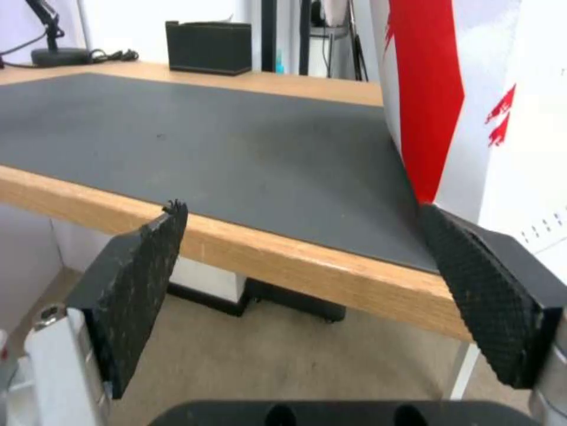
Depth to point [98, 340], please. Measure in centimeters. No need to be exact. 8 centimeters.
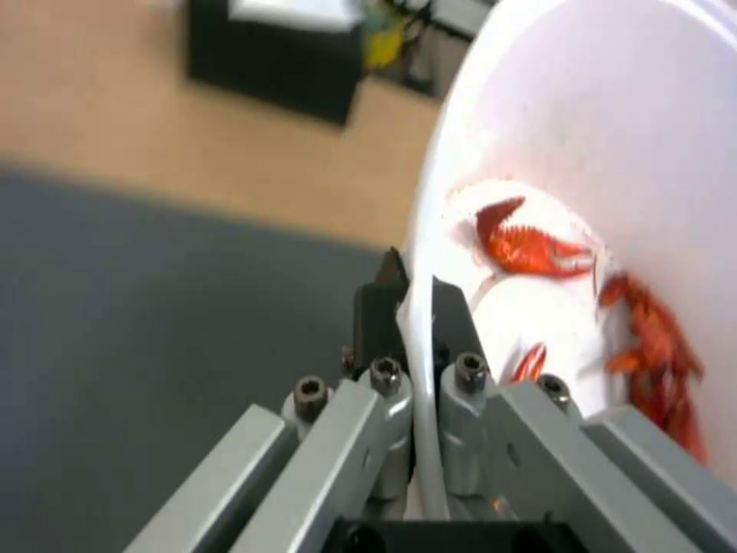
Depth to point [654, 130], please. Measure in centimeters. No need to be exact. 19 centimeters.
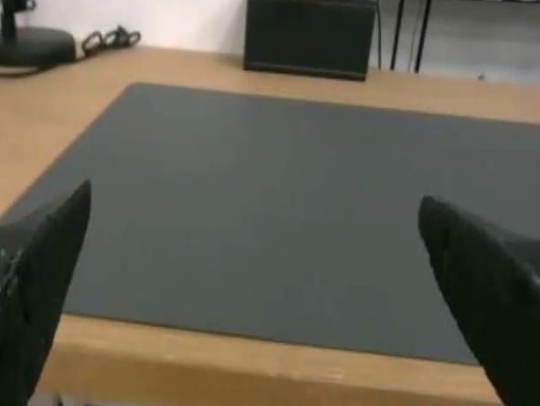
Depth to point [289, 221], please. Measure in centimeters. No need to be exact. 31 centimeters.
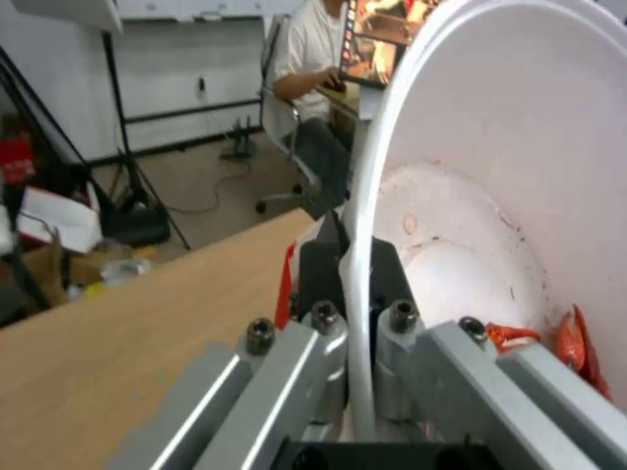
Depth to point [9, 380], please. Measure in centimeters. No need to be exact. 43 centimeters.
